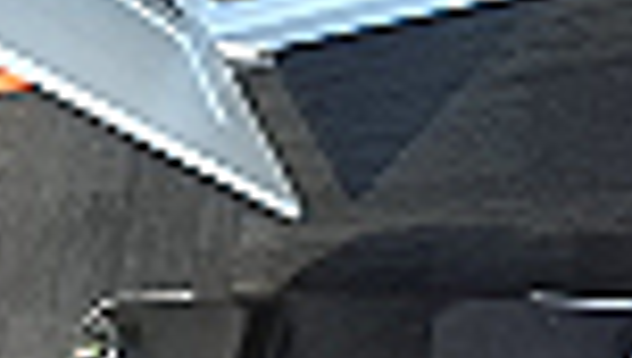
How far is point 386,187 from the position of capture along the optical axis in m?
0.99

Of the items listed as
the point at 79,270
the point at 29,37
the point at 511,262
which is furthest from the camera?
the point at 79,270

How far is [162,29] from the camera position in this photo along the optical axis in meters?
1.00

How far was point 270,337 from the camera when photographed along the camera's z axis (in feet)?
2.35

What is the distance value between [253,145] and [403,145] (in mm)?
204

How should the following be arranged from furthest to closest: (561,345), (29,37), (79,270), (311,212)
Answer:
(79,270)
(311,212)
(29,37)
(561,345)

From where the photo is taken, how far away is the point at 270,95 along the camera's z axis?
1.16 metres

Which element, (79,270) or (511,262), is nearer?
(511,262)

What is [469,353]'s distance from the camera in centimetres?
57.3

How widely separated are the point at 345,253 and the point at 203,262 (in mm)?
235

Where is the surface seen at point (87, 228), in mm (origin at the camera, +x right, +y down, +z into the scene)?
(-394, 84, 1261)

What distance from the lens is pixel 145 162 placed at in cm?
123.6

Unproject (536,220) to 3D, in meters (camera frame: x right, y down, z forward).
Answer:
(0.259, 0.047, 0.865)

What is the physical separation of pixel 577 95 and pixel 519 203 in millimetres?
151

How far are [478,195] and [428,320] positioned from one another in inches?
11.74

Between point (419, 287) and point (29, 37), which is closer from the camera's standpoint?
point (29, 37)

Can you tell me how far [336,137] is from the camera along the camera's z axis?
1.06 meters

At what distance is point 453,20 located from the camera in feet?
3.33

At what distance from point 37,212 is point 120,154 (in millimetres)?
214

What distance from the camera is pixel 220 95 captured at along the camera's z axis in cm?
100.5

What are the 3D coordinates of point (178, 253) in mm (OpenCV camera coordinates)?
(-211, 113, 1131)

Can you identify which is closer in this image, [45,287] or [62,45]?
[62,45]

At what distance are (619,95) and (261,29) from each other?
1.761 ft
